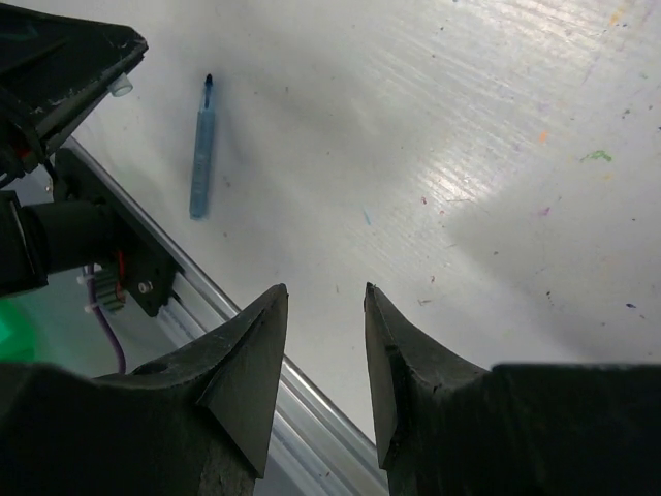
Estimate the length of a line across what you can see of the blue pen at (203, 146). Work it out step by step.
Physical size ≈ 10.6 cm
Opposite edges: (197, 218), (210, 75)
Size in the image = sqrt((210 - 197)^2 + (218 - 75)^2) = 144 px
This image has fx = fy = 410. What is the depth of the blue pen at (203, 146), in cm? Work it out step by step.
Depth = focal length * physical size / size in the image = 410 * 10.6 / 144 = 30.2 cm
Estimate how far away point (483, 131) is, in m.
0.186
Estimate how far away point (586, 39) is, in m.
0.157
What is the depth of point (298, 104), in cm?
24.2
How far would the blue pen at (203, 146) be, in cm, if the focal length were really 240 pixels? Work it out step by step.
Depth = focal length * physical size / size in the image = 240 * 10.6 / 144 = 17.7 cm
